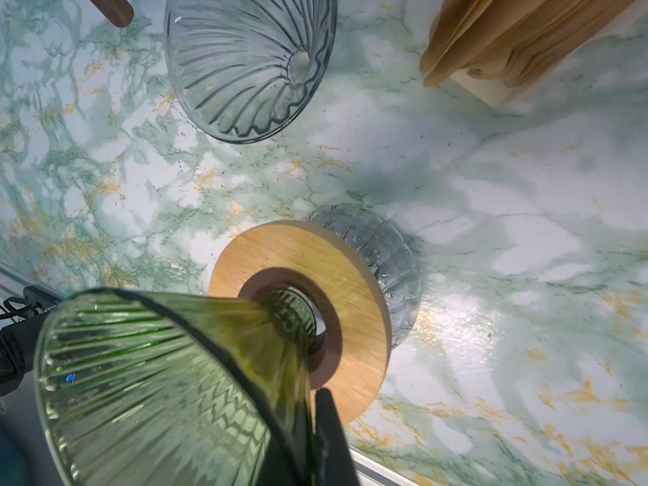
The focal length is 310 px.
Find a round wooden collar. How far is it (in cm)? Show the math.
Position in the image: (283, 253)
Opposite edges: (241, 233), (385, 371)
Span in the image = √((385 - 241)² + (371 - 233)²) = 199 px
Real span ≈ 8.9 cm
Depth = focal length · real span / span in the image = 310 · 8.9 / 199 = 13.9 cm
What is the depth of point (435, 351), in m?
0.23
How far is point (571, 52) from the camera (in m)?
0.14
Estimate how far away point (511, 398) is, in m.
0.21
